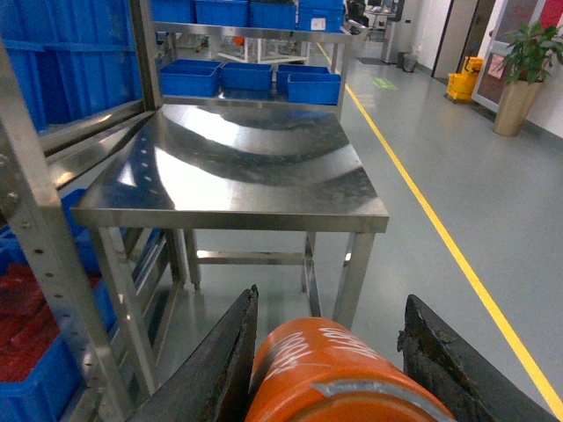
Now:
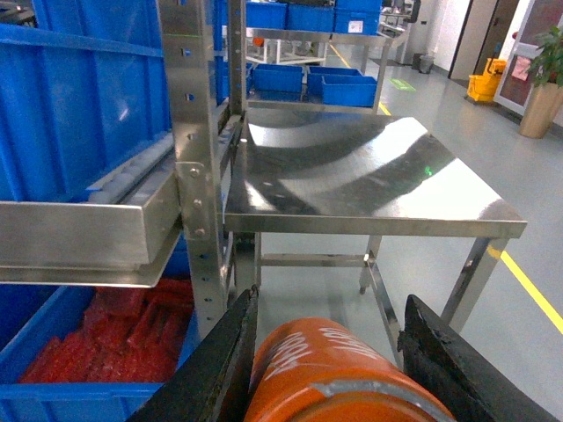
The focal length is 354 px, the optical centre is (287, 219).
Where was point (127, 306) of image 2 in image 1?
[24, 304]
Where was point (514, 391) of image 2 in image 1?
on the gripper
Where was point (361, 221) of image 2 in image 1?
[215, 216]
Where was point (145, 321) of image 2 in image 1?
[37, 319]
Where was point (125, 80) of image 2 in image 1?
out of view
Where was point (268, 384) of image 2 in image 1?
on the gripper
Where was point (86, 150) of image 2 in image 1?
out of view
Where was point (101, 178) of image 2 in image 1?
out of view
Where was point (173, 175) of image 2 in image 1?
out of view
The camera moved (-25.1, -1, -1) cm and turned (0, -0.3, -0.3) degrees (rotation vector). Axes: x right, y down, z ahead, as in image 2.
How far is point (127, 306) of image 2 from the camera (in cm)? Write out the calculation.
Same point in image 1: (24, 304)
Lens distortion: small
Corrected for the turn = (24, 304) rotated by (0, 0.3, 0.3) degrees = (26, 302)
Shift in x = 26 - 127 = -101 px
Pixels from centre = 26 - 287 = -261 px
Depth = (focal length * move right - pixels from centre * move ahead) / shift = (354 * (-25.1) - (-261) * (-1)) / (-101) = (-8885.4 - 261) / (-101) = -9146.4 / (-101) = 90.6 cm
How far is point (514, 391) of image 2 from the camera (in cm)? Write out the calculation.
Same point in image 1: it moves with the camera, so can't triangulate
Depth by eye ~ 6.4 cm
